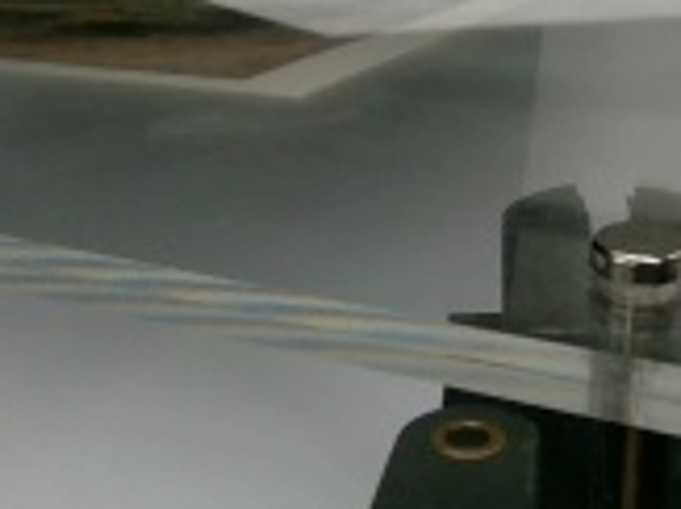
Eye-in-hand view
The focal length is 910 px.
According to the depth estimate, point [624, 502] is 7.7 centimeters from the camera.
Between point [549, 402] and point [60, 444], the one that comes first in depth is point [549, 402].
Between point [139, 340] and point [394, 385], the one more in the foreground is point [394, 385].
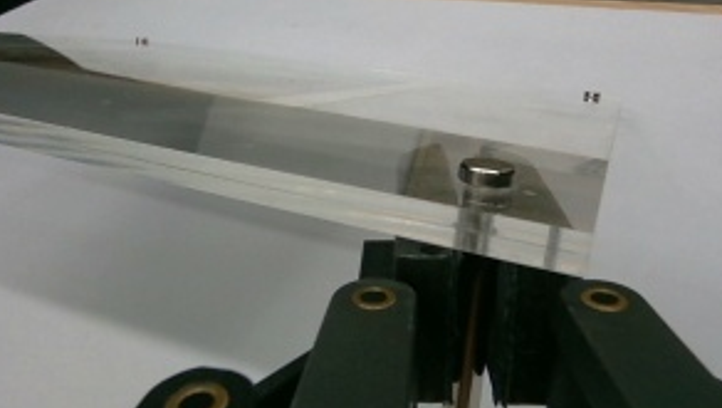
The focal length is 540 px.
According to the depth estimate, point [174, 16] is 48.4 centimeters from the camera.
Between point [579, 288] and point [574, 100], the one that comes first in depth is point [579, 288].
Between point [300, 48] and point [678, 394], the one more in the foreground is point [678, 394].
